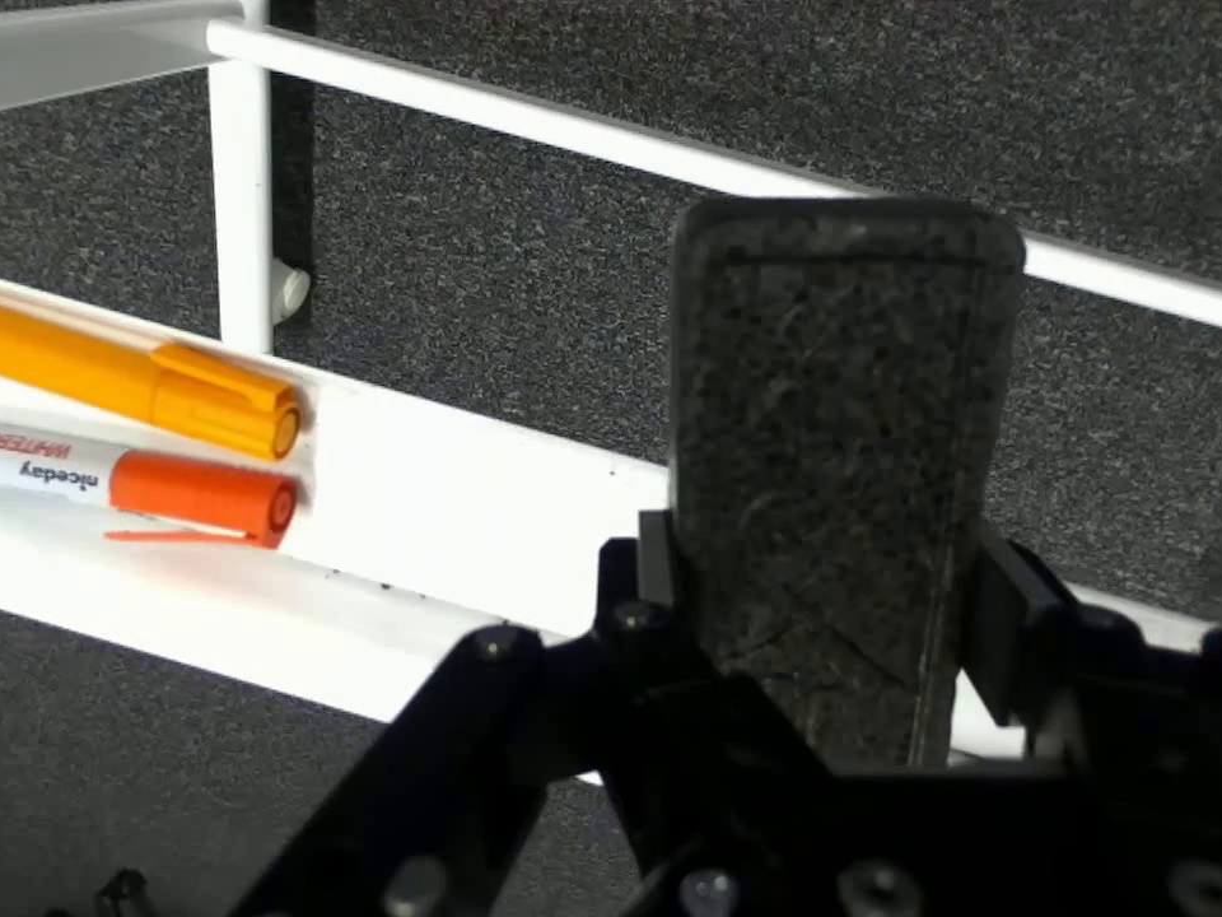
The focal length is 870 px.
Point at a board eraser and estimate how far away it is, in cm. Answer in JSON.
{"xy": [844, 297], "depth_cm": 13.3}
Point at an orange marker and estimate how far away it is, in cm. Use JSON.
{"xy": [171, 386], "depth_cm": 20.5}
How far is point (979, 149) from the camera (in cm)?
87.8
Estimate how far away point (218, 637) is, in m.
0.231
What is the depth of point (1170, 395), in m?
0.973
